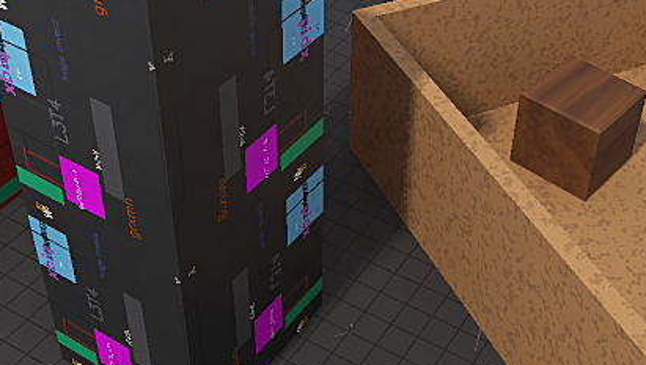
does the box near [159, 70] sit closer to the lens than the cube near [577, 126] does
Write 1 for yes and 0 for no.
1
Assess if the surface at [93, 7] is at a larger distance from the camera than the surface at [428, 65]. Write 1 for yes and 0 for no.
0
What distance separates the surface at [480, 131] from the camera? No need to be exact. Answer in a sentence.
The estimated depth of the surface at [480, 131] from the camera is 49 cm.
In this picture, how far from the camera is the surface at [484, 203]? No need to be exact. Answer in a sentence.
From where the picture was taken, the surface at [484, 203] is about 37 cm away.
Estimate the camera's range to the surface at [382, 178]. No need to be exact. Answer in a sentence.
The surface at [382, 178] has a depth from the camera of 45 cm.
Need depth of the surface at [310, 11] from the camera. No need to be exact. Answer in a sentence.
Seen from the camera, the surface at [310, 11] lies at a depth of 31 cm.
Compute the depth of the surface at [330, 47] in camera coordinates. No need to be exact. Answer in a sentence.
The surface at [330, 47] has a depth from the camera of 54 cm.
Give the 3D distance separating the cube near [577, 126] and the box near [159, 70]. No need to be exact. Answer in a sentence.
The box near [159, 70] lies at a distance from the cube near [577, 126] of about 23 cm.
